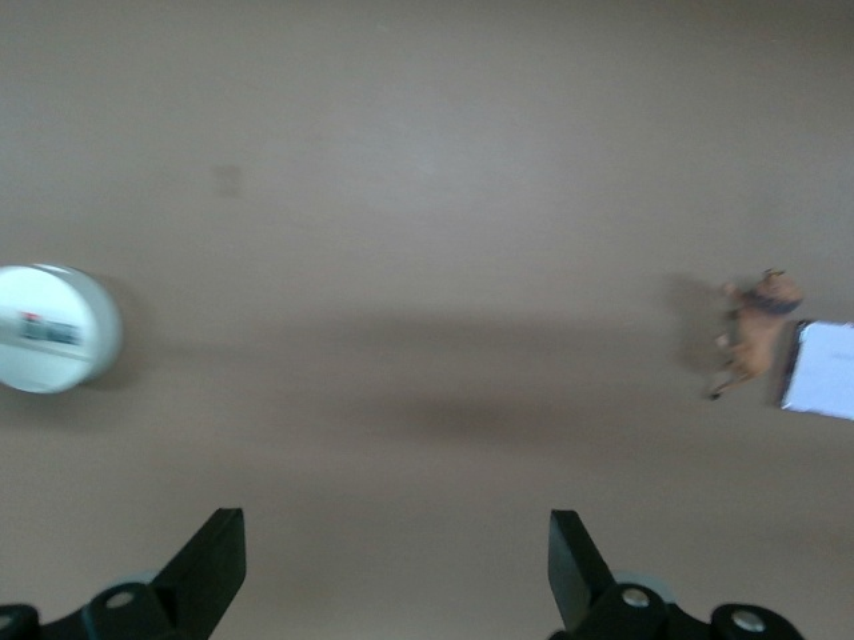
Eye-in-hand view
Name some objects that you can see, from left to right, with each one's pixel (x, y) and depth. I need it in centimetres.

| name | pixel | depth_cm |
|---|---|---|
| white round container | [60, 330] | 47.5 |
| brown dog figurine | [762, 312] | 43.6 |
| white rectangular box | [821, 364] | 47.4 |

